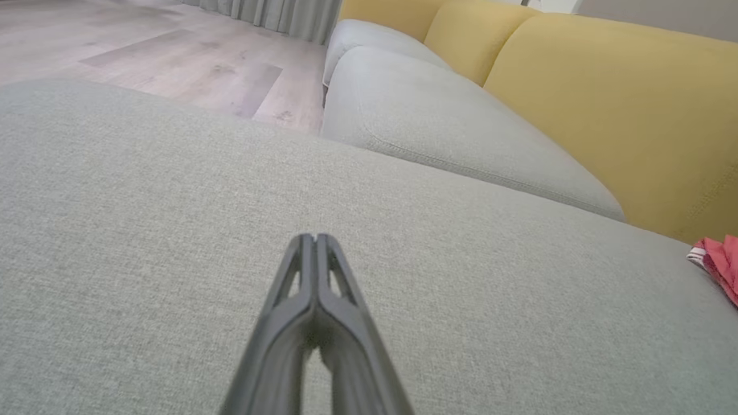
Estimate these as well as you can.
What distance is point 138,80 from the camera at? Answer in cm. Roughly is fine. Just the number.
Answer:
143
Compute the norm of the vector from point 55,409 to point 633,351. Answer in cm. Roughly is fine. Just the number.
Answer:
34
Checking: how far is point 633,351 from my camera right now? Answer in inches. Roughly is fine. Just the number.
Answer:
11
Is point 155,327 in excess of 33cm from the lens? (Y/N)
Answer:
N
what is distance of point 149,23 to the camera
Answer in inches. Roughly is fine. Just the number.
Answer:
88
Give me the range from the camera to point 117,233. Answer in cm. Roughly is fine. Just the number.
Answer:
21
